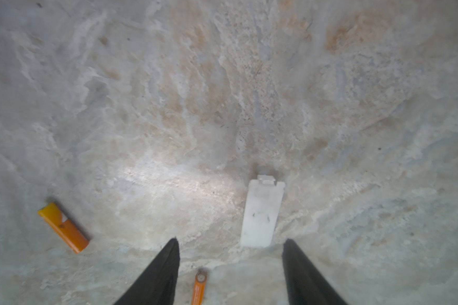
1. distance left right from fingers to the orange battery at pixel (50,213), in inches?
Left: 5.4 inches.
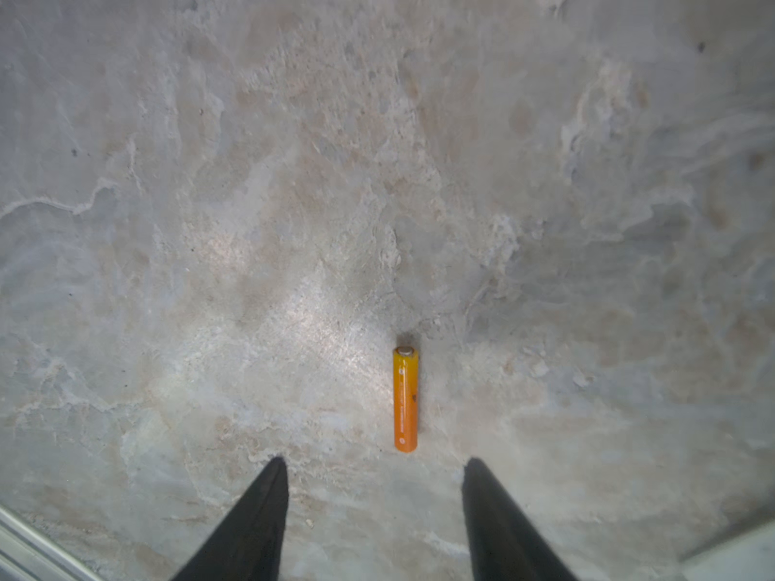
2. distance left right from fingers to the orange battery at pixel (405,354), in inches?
Right: 0.5 inches.
